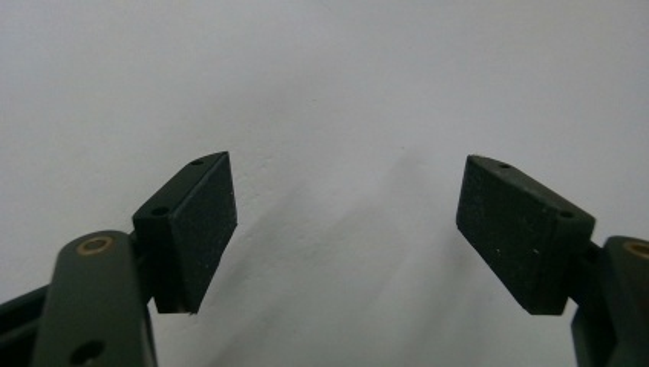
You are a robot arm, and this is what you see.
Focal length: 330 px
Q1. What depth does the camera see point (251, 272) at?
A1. 12 centimeters.

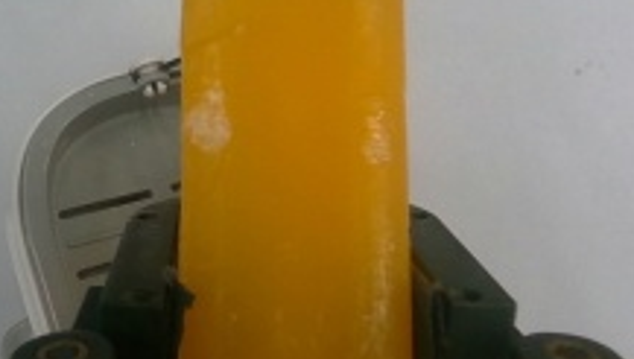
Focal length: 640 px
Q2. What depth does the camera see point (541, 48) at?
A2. 25 centimeters.

